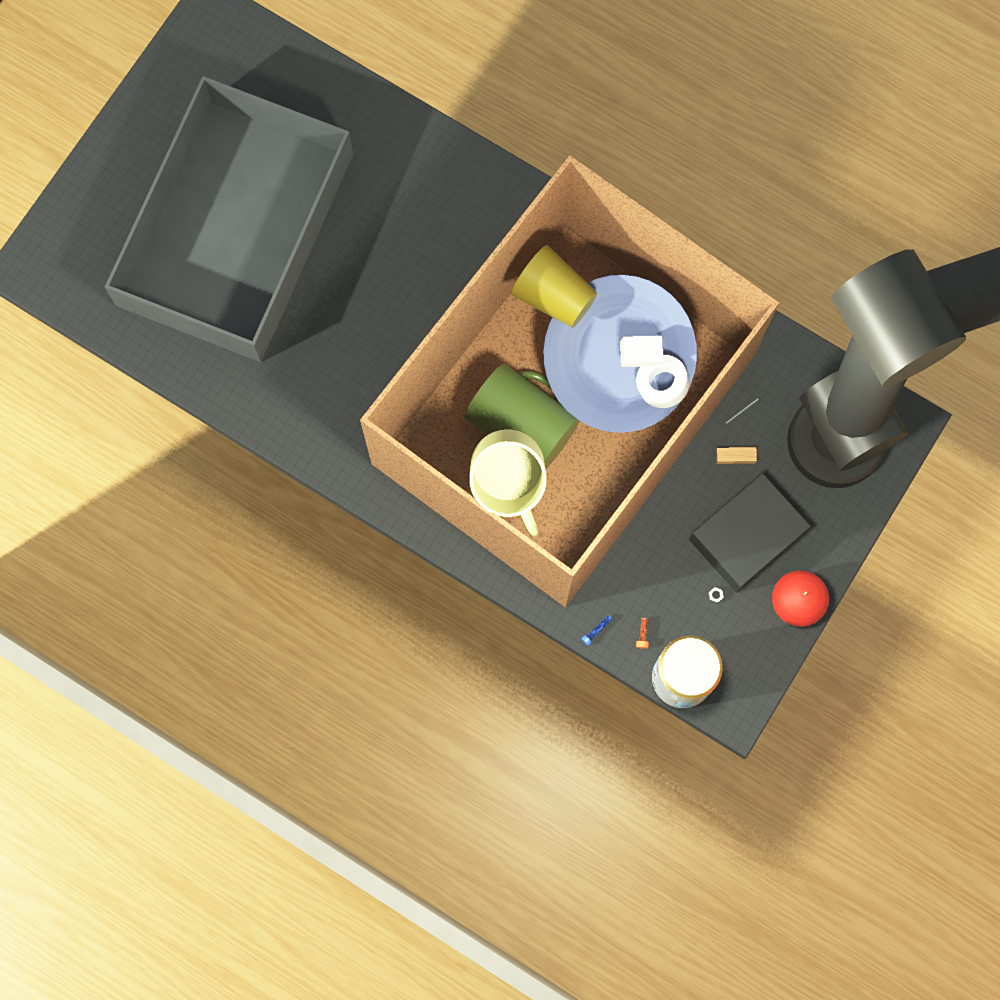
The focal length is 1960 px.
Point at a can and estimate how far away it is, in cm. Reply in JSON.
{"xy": [687, 671], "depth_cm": 227.4}
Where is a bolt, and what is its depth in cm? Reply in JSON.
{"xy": [596, 631], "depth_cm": 238.6}
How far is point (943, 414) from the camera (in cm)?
245.4
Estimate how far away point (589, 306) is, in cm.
235.6
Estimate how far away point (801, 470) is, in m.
2.42
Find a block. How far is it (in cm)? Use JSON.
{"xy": [641, 351], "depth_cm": 230.1}
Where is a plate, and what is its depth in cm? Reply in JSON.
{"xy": [597, 354], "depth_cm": 238.3}
